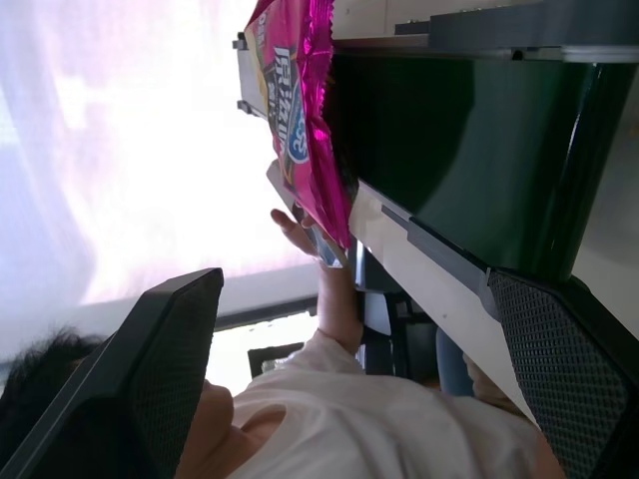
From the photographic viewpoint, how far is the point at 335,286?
30.64 inches

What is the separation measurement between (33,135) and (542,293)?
3.601 feet

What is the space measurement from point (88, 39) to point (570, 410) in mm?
1052

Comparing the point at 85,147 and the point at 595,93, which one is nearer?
the point at 595,93

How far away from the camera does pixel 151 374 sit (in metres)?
0.064

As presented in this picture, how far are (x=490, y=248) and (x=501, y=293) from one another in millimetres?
17

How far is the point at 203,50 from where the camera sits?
35.43 inches

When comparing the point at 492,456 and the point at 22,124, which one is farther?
the point at 22,124

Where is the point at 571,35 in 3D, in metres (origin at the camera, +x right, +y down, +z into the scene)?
(0.049, -0.040, 0.074)

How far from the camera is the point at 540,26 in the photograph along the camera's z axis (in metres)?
0.076

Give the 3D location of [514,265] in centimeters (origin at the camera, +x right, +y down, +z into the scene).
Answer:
(5.0, 0.6, 10.0)

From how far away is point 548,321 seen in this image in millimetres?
75

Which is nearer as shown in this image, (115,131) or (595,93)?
(595,93)

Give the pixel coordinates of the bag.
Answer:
(305, 130)

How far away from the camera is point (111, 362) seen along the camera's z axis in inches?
2.40

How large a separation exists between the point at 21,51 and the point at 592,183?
3.534 ft

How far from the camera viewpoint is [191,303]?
80 mm

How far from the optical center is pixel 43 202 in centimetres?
94.6
